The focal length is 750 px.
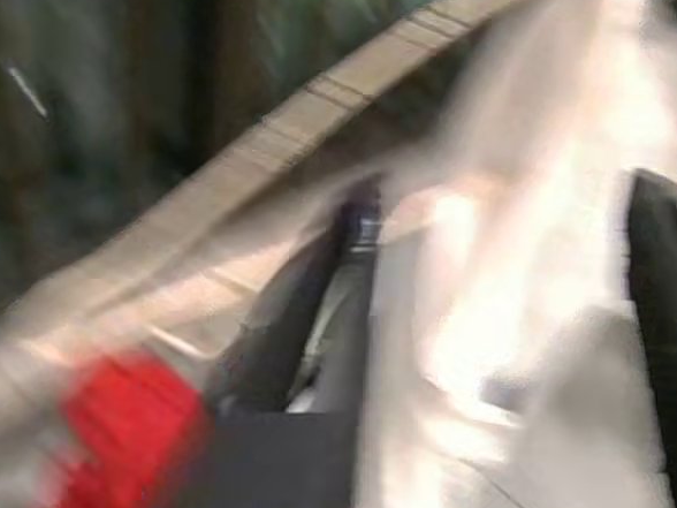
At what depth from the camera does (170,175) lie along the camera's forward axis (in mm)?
981

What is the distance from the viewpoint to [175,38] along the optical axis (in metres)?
0.864

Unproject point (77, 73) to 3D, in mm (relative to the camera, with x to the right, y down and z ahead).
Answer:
(-261, -185, 797)

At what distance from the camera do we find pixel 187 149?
980 millimetres

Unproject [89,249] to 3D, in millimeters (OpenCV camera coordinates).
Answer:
(-288, -7, 929)

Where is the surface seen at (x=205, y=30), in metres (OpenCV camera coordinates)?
(-0.152, -0.262, 0.894)

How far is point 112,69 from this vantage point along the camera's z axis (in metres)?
0.815

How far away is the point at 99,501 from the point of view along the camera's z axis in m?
0.703

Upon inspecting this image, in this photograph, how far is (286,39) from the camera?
96.5 cm

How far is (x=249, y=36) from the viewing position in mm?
894

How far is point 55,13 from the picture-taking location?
2.463ft

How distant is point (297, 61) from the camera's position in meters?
0.993
